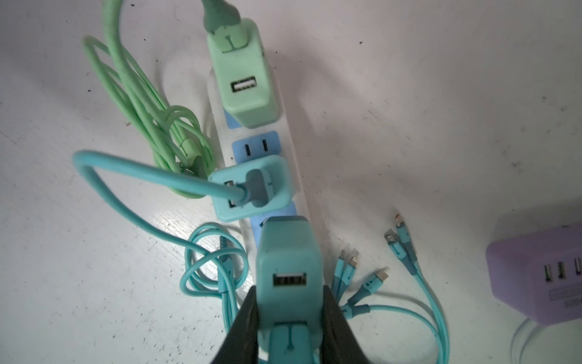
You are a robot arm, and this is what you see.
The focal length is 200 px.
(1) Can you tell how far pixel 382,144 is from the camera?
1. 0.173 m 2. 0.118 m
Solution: 1
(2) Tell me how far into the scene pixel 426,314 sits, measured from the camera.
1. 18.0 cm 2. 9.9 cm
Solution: 1
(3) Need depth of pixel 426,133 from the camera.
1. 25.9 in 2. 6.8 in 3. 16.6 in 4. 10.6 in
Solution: 2
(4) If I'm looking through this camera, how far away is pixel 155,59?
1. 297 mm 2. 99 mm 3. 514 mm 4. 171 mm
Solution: 4
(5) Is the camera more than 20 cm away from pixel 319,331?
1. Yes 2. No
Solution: 2
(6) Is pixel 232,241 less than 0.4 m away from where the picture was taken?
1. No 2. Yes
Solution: 2
